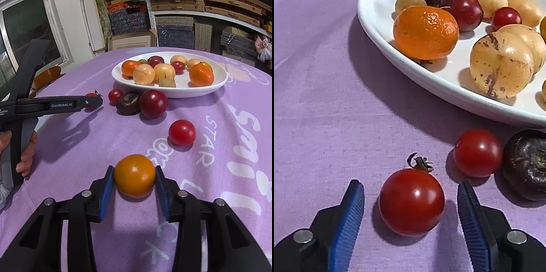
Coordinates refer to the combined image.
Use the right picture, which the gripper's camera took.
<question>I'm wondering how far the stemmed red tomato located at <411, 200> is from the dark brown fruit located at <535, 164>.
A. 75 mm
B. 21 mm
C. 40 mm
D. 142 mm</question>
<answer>A</answer>
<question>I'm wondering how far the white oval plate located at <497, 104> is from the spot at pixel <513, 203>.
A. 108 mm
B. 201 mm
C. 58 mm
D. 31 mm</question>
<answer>C</answer>
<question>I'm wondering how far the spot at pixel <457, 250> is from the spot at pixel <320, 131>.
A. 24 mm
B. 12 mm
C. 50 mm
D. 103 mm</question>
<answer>D</answer>
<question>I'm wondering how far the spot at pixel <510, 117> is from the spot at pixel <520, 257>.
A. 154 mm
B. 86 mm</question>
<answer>B</answer>
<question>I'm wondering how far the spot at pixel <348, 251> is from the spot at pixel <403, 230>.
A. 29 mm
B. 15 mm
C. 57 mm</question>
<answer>A</answer>
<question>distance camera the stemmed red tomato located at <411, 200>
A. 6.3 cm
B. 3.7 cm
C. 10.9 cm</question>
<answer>C</answer>
